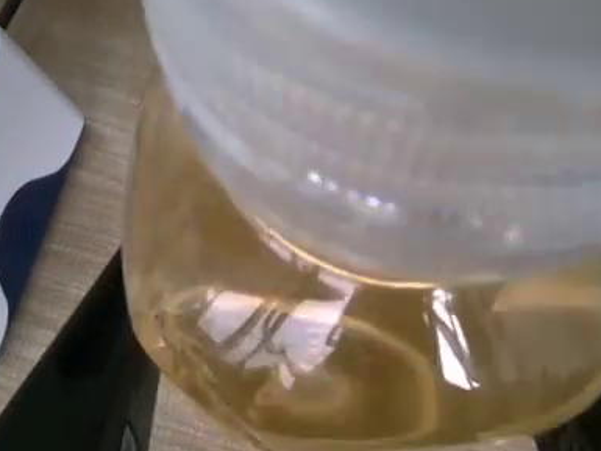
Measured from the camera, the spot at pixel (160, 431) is 18.1 cm away.
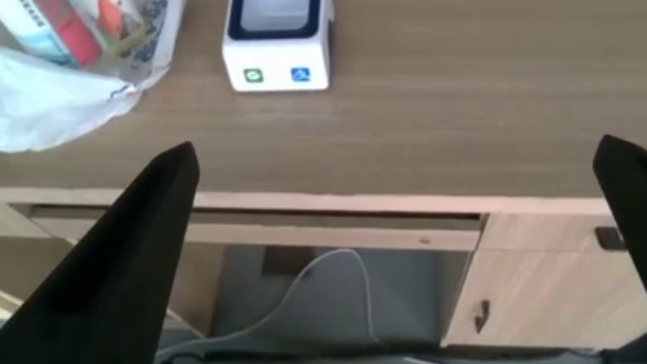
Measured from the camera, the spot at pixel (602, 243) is 49.2 cm away.
